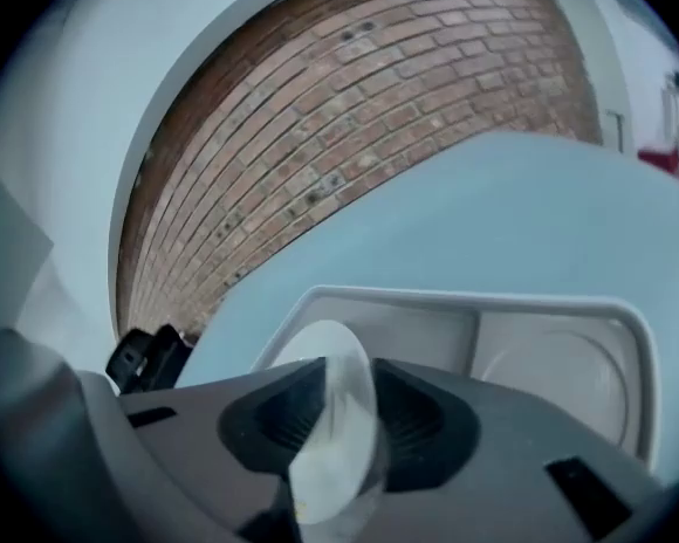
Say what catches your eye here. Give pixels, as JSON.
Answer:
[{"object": "plate", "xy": [336, 433]}, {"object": "tray", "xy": [461, 301]}]

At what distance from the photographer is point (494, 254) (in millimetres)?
139

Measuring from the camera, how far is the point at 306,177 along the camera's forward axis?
545 millimetres

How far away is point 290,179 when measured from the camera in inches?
21.64

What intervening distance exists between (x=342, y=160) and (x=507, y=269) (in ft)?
1.779

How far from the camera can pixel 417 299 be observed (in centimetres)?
13.3

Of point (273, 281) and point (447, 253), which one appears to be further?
point (273, 281)

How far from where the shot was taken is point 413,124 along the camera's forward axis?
43.2cm

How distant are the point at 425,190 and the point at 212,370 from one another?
0.625 meters

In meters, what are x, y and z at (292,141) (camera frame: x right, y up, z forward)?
(-0.150, 0.407, 0.478)

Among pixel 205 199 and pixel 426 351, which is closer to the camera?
pixel 426 351

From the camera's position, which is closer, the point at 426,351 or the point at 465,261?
the point at 426,351

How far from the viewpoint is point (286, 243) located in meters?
0.693

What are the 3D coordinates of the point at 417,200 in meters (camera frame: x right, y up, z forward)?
(0.150, 0.139, 0.315)

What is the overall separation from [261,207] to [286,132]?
0.270 meters

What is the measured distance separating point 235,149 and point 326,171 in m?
0.319

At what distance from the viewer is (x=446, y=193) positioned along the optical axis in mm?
274

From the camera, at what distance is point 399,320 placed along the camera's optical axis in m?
0.136
